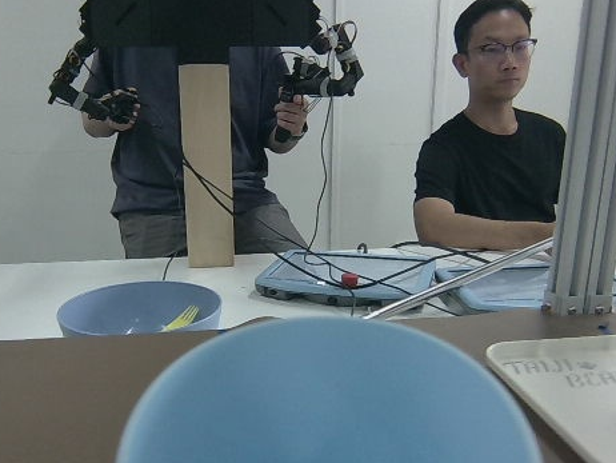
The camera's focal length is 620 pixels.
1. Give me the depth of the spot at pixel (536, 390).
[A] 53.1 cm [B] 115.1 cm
[A] 53.1 cm
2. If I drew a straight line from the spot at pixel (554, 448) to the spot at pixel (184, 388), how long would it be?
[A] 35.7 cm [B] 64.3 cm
[A] 35.7 cm
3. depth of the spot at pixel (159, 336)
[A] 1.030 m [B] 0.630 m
[B] 0.630 m
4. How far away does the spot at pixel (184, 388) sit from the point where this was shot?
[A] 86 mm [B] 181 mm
[B] 181 mm
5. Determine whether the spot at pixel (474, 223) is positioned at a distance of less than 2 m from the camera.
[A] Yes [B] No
[A] Yes
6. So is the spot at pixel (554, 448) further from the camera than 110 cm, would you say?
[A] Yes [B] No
[B] No
